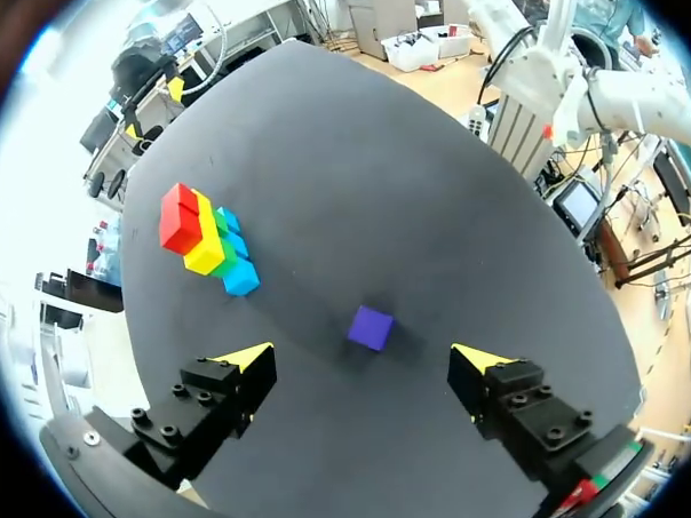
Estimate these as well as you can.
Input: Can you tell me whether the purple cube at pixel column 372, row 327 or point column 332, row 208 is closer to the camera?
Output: The purple cube at pixel column 372, row 327, it seems.
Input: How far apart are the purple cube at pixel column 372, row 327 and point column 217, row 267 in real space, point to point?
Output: About 16.1 centimetres apart.
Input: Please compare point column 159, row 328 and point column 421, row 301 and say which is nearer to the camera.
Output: It looks like point column 421, row 301 is nearer.
